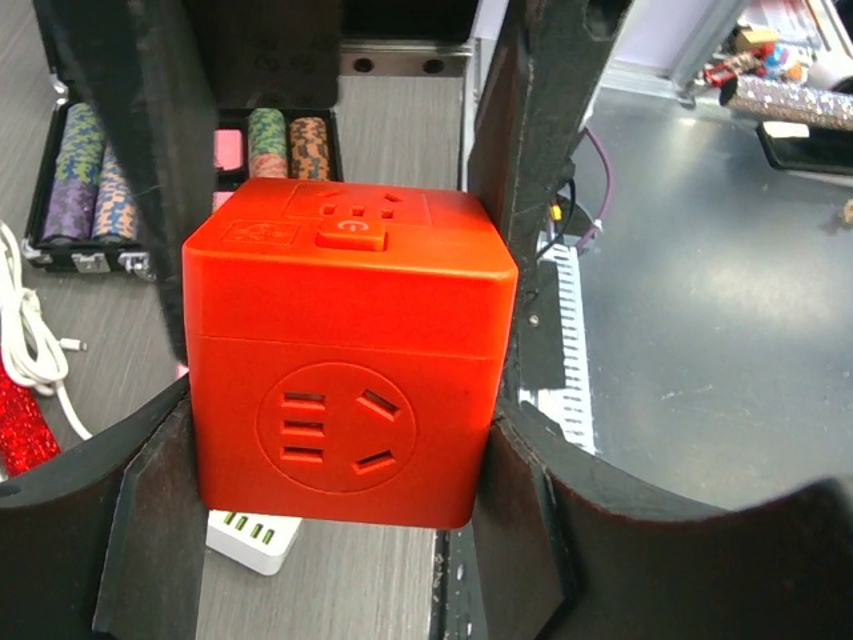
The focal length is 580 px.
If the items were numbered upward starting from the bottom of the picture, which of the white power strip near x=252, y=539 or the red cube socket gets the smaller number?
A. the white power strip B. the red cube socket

A. the white power strip

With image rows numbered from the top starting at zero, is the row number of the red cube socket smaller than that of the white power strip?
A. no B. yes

B. yes

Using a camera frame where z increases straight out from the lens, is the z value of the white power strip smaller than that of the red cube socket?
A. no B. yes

B. yes

